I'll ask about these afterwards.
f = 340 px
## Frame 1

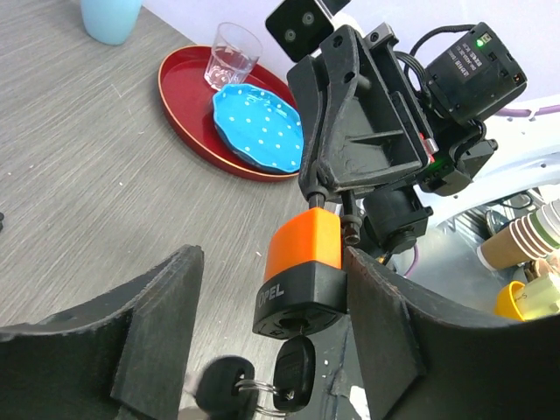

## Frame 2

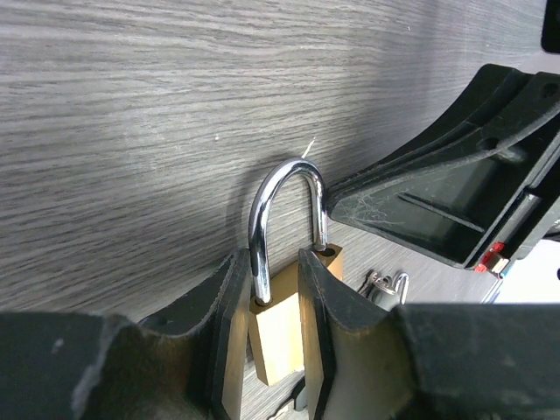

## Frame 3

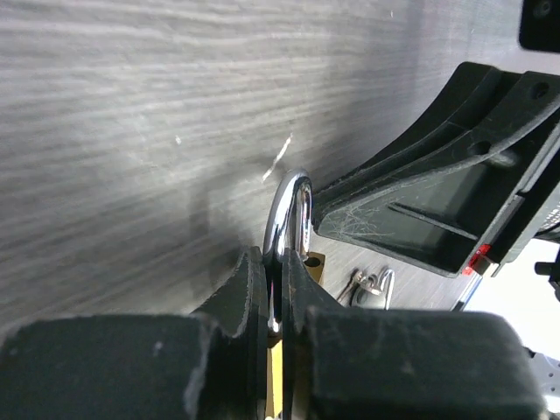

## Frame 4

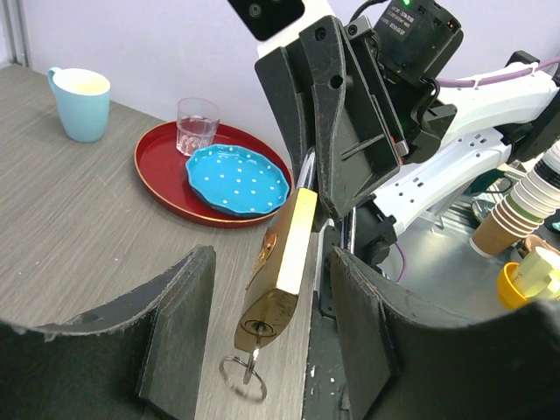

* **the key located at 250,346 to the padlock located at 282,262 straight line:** 4.7 cm
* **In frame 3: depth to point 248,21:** 12.0 cm
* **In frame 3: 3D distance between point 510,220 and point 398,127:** 9.8 cm
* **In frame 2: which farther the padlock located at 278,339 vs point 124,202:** the padlock located at 278,339
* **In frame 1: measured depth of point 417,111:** 21.0 cm
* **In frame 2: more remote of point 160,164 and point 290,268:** point 290,268
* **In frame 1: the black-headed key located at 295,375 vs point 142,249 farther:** point 142,249
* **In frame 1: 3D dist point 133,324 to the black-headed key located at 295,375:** 6.3 cm
